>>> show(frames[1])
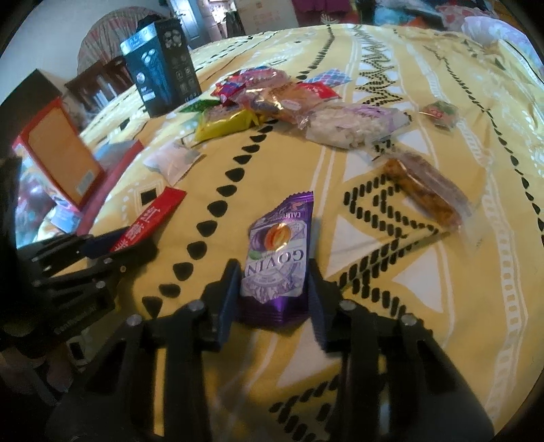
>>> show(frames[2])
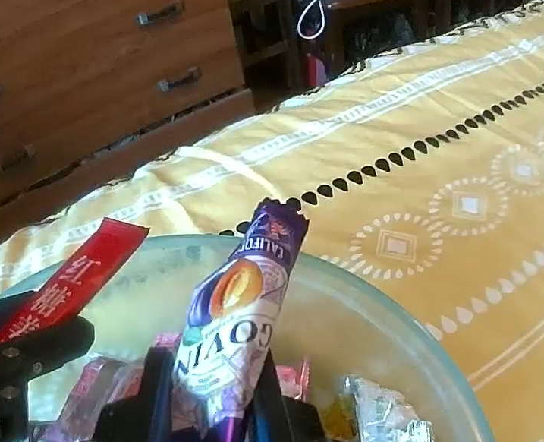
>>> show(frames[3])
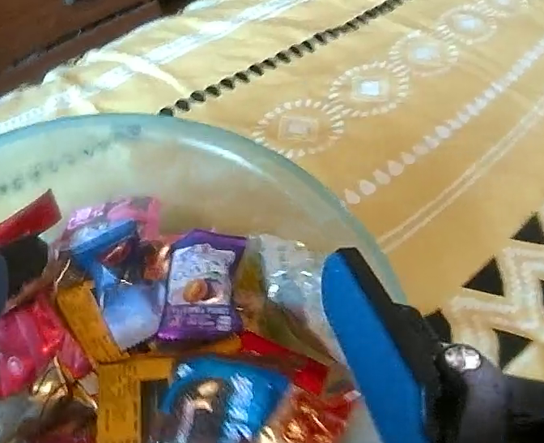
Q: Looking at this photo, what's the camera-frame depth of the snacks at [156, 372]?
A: 0.243 m.
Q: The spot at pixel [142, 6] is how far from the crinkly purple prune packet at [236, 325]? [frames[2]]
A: 1.007 m.
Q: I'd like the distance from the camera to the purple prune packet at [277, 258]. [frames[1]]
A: 0.108 m.
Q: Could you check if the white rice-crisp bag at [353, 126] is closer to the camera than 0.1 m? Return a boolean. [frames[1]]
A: False
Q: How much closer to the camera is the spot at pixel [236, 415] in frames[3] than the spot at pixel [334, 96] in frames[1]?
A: 0.031 m.
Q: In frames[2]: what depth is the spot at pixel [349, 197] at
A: 0.470 m.
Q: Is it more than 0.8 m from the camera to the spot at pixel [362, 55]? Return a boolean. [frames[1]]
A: False
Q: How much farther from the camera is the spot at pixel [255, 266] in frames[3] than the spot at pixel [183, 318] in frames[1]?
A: 0.259 m.
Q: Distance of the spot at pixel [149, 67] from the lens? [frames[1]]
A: 0.252 m.
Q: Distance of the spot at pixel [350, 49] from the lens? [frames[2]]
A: 1.267 m.
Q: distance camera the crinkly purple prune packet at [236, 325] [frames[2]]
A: 0.110 m.
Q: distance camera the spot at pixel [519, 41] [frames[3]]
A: 0.564 m.
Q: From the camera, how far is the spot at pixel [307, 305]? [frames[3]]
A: 0.287 m.
